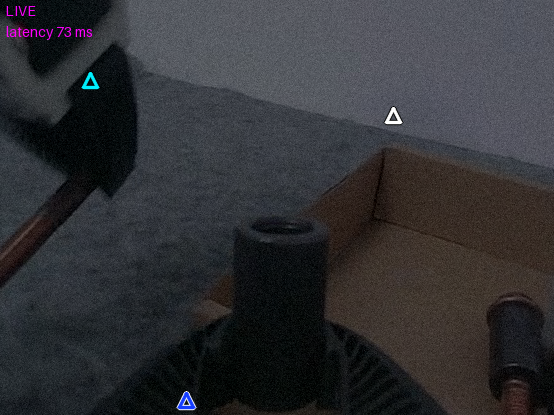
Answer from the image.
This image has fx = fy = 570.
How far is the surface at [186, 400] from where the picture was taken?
3.7 inches.
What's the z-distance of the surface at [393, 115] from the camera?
16.8 inches.
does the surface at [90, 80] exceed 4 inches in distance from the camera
Yes.
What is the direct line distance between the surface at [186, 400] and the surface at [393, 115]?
14.3 inches.
